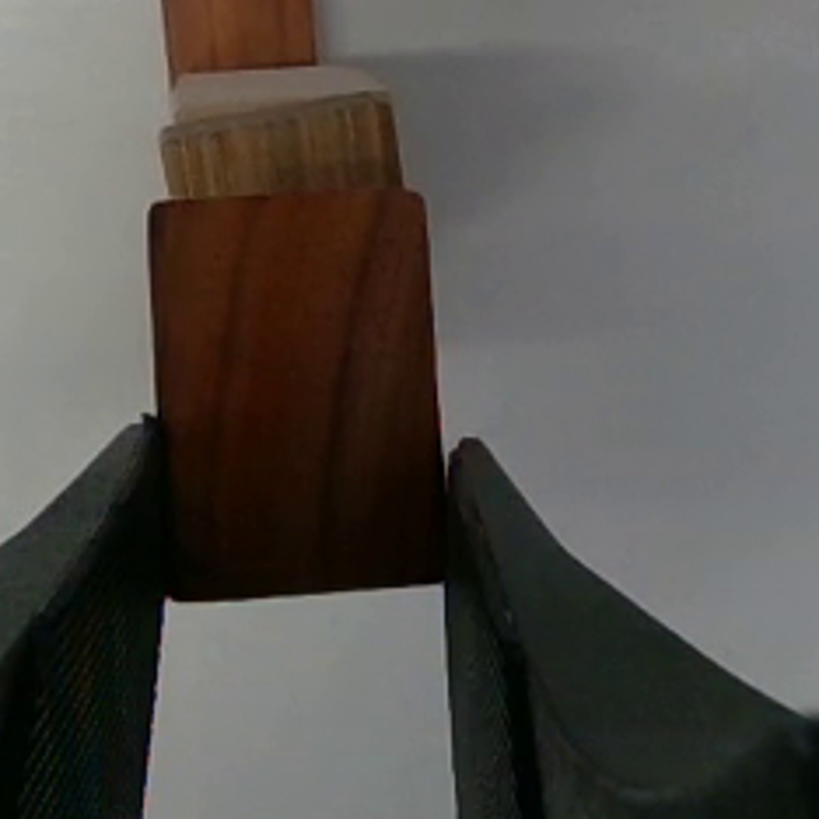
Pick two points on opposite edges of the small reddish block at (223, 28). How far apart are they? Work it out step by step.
Actual span ≈ 3.0 cm
Opposite edges: (167, 36), (316, 17)
Apparent span = sqrt((316 - 167)^2 + (36 - 17)^2) = 150 px
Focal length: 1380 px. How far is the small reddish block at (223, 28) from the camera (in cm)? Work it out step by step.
Depth = focal length * actual span / apparent span = 1380 * 3.0 / 150 = 27.6 cm
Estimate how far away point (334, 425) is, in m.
0.144
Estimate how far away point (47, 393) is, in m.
0.299
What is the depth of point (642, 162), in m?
0.306
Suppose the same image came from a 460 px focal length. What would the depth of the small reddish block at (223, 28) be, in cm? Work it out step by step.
Depth = focal length * actual span / apparent span = 460 * 3.0 / 150 = 9.2 cm
